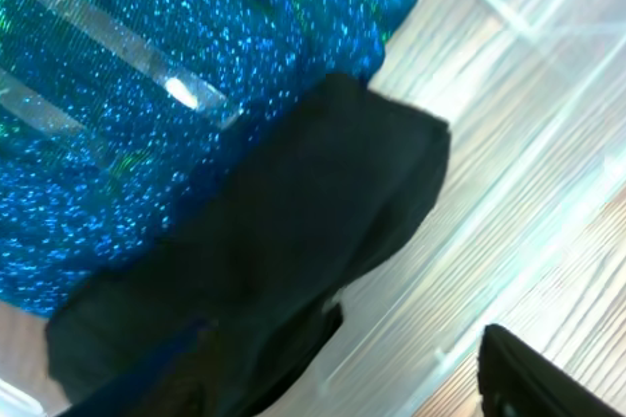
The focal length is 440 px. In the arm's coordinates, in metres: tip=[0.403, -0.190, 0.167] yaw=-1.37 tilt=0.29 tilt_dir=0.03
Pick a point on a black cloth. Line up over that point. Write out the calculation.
Black cloth: at (282, 232)
Spot straight below the gripper: (338, 238)
Offset right in the picture: about -0.022 m
Offset up in the picture: about 0.002 m
Picture right, in the arm's axes = (cos(yaw), sin(yaw)) = (cos(-1.37), sin(-1.37)) = (0.199, -0.980)
Picture up, in the arm's axes = (-sin(yaw), cos(yaw)) = (0.980, 0.199)
Move = offset right * picture right + offset up * picture up = -0.022 * (0.199, -0.980) + 0.002 * (0.980, 0.199) = (-0.002, 0.022) m
New position = tip + move = (0.403, -0.190) + (-0.002, 0.022) = (0.401, -0.168) m
Length of the move = sqrt((-0.002)^2 + 0.022^2) = 0.022 m
Already lined up (within 0.02 m)? 0.022 >= 0.02, so no
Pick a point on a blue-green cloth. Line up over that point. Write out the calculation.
Blue-green cloth: at (107, 121)
Spot straight below the gripper: (338, 238)
Offset right in the picture: about -0.100 m
Offset up in the picture: about 0.045 m
Picture right, in the arm's axes = (cos(yaw), sin(yaw)) = (cos(-1.37), sin(-1.37)) = (0.199, -0.980)
Picture up, in the arm's axes = (-sin(yaw), cos(yaw)) = (0.980, 0.199)
Move = offset right * picture right + offset up * picture up = -0.100 * (0.199, -0.980) + 0.045 * (0.980, 0.199) = (0.024, 0.107) m
New position = tip + move = (0.403, -0.190) + (0.024, 0.107) = (0.427, -0.083) m
Length of the move = sqrt(0.024^2 + 0.107^2) = 0.110 m
Already lined up (within 0.02 m)? 0.110 >= 0.02, so no
